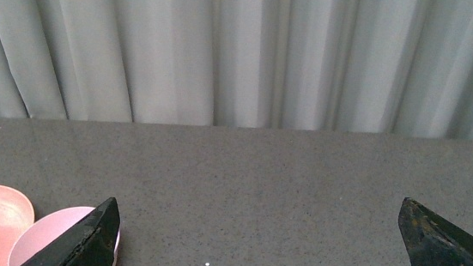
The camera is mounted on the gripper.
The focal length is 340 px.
The lateral correction needed for the bowl @ <55, 224> is to the left.
Judging by the wrist camera, the tool tip reaches alignment with the bowl @ <55, 224> by moving down.
The forward distance from the fingertips along the tool axis to the bowl @ <55, 224> is 23.9 cm.
